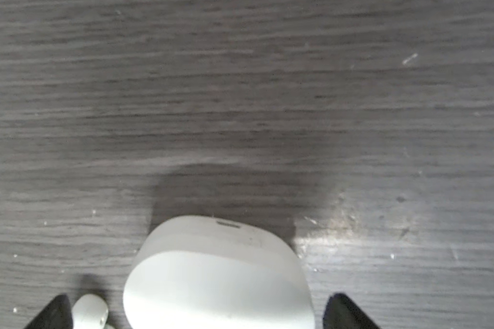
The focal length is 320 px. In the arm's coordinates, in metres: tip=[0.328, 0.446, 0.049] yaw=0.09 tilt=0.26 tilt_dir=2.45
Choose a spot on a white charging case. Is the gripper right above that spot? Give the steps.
White charging case: at (217, 300)
Where the gripper would land: (199, 302)
Error right in the image: about 0.005 m
Error up in the image: about 0.001 m
Image right, in the arm's axes = (cos(yaw), sin(yaw)) = (cos(0.09), sin(0.09)) = (0.996, 0.090)
Image up, in the arm's axes = (-sin(yaw), cos(yaw)) = (-0.090, 0.996)
Move = error right * image right + error up * image up = 0.005 * (0.996, 0.090) + 0.001 * (-0.090, 0.996) = (0.005, 0.001) m
New position = tip + move = (0.328, 0.446) + (0.005, 0.001) = (0.333, 0.447) m
Length of the move = sqrt(0.005^2 + 0.001^2) = 0.005 m
Lined up (within 0.02 m)? 0.005 < 0.02, so yes
